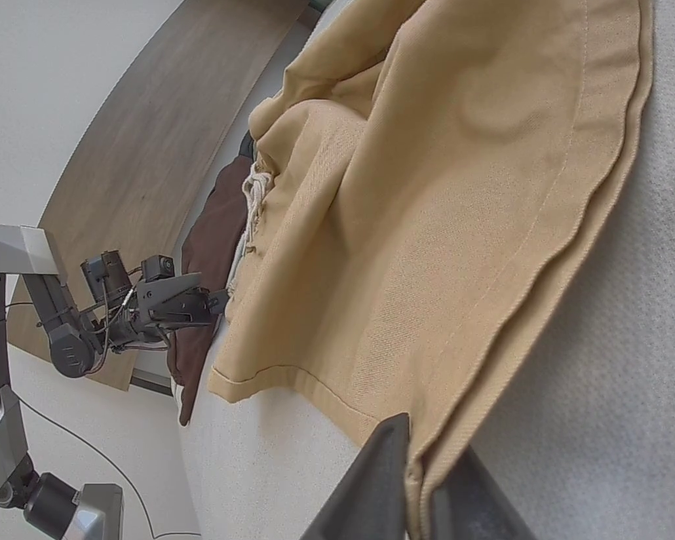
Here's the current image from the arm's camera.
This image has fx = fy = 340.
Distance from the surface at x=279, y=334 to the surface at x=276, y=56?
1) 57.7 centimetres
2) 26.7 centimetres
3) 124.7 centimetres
3)

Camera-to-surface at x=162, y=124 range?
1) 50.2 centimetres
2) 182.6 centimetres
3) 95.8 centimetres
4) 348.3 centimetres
3)

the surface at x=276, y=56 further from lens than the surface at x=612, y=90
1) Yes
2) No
1)

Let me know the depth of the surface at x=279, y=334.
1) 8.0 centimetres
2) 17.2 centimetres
2)

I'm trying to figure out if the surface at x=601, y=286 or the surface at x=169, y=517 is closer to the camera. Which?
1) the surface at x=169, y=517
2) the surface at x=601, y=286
2)

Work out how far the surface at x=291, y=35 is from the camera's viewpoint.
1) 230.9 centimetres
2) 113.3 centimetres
2)

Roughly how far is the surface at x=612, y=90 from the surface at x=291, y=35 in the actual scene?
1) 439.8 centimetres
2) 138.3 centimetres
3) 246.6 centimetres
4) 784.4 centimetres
2)

